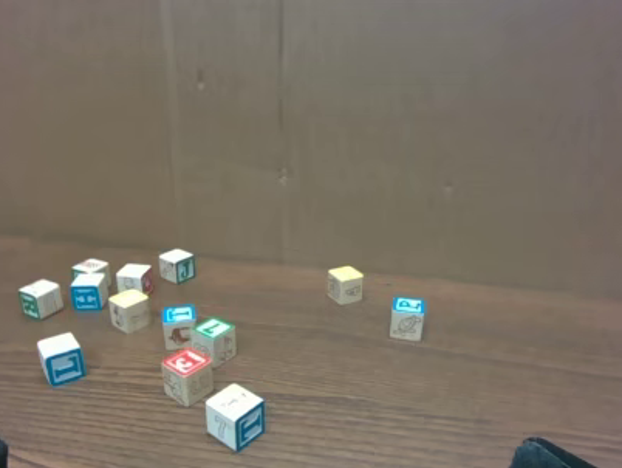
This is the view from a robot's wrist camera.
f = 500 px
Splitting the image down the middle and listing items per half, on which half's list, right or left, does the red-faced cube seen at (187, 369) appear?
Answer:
Left
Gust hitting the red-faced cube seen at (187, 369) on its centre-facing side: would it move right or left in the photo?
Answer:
Left
